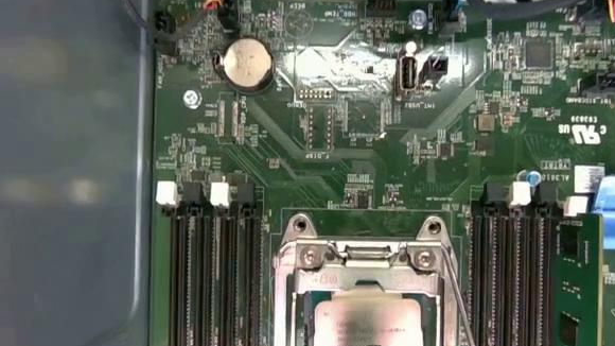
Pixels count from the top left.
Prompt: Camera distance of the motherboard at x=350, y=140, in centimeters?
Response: 17.7

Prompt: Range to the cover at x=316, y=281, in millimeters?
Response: 169

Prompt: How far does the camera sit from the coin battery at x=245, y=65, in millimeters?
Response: 171

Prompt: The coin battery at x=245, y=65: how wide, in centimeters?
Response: 2.2

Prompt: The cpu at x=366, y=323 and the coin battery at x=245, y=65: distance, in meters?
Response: 0.115

